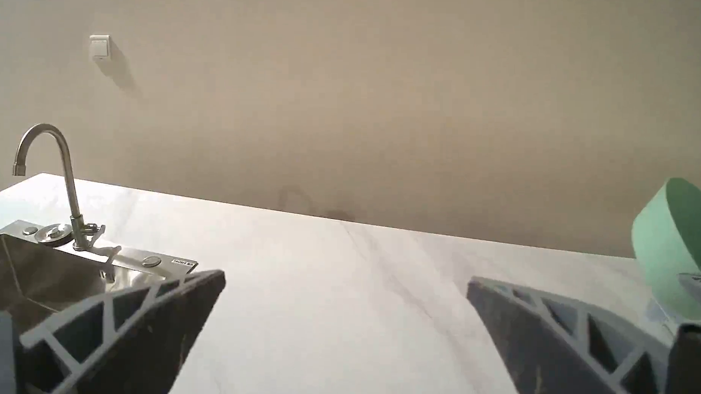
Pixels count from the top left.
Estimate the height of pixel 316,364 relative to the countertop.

Approx. 0.0 inches

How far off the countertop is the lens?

Approx. 17.9 inches

